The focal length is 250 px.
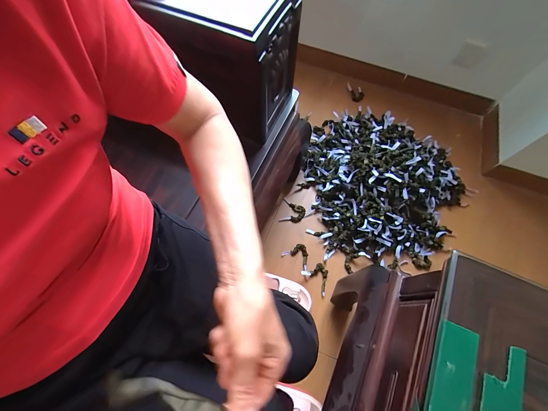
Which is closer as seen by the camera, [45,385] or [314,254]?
[45,385]

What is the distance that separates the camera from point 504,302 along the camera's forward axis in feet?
1.00

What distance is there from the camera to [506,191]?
3.261 feet

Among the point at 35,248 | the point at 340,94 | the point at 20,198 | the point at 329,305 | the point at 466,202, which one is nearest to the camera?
the point at 20,198

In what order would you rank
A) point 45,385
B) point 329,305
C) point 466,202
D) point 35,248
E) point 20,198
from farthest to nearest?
point 466,202 > point 329,305 > point 45,385 > point 35,248 > point 20,198

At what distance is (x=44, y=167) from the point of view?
0.17 m

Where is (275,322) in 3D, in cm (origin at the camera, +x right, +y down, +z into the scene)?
(0.2, 11.1, 24.1)

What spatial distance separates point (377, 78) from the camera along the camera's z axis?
1.19m

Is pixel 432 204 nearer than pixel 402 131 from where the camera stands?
Yes

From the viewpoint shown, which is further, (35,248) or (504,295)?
(504,295)

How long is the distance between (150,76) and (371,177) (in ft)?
2.52

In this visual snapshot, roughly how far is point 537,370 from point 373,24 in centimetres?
86.3

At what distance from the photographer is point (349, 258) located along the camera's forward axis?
910mm

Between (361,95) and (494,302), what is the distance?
3.538 feet

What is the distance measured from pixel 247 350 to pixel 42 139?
0.21 m

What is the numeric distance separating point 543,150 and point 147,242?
120.9 cm

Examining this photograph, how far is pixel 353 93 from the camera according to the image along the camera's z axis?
3.825ft

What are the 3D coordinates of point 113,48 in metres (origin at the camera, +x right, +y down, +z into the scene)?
(-0.121, -0.118, 0.192)

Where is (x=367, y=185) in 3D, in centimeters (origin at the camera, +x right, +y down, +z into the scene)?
(32.6, -7.1, 88.8)

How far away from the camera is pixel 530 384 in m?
0.28

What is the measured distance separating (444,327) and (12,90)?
1.424 feet

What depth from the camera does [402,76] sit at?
113.6 cm

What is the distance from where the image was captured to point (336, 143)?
1.04m
